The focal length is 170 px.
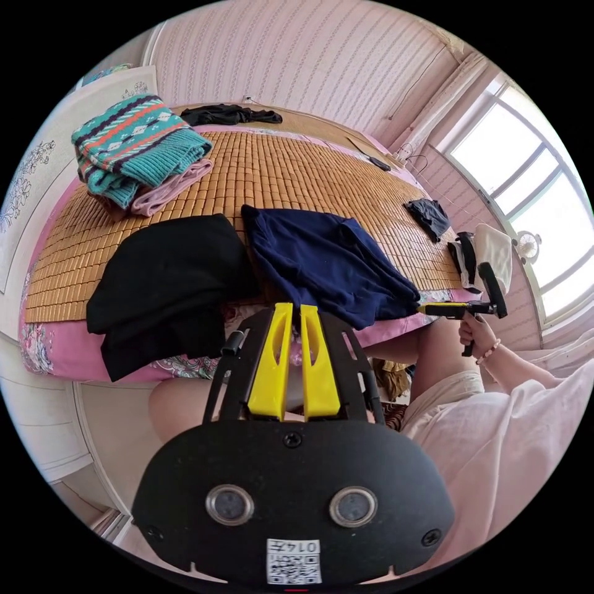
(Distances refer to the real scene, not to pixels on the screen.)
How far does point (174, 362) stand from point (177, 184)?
489 millimetres

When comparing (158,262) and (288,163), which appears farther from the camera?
(288,163)

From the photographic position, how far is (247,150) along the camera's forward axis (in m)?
0.547

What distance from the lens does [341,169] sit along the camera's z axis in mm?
713

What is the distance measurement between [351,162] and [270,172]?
2.026 ft

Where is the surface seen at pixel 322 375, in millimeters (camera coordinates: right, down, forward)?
(10, 32, 74)

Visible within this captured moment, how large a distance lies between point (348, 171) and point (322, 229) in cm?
60.0

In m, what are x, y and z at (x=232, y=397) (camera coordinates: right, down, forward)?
(-0.027, 0.038, 0.062)

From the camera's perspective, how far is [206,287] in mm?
265

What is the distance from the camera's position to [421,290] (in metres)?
0.545

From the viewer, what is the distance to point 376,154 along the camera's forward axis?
111.7cm

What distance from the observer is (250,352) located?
0.081 meters

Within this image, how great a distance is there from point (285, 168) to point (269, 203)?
25.8cm

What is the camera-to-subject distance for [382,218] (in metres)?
0.640

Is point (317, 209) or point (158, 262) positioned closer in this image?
point (158, 262)

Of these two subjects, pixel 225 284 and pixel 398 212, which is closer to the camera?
pixel 225 284

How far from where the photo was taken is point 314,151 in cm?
71.3

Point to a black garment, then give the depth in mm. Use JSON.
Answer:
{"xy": [166, 278], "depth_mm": 249}
